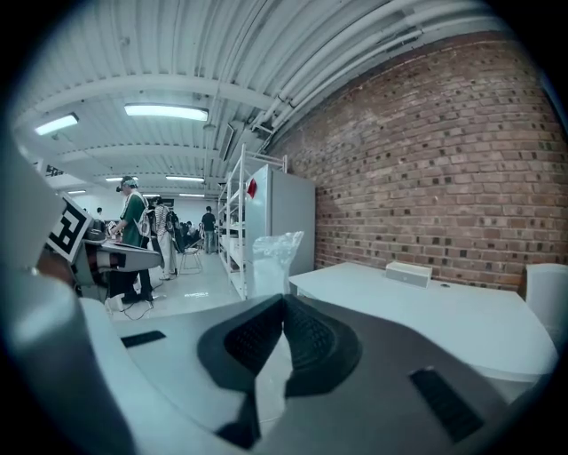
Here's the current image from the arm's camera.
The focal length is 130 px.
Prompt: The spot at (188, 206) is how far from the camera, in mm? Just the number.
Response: 4311

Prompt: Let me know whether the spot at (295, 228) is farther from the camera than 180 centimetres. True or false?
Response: false

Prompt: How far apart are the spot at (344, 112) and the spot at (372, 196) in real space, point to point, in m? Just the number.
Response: 0.919

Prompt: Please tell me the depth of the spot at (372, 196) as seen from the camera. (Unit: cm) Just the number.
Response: 89.2

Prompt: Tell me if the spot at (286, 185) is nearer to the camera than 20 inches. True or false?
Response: false

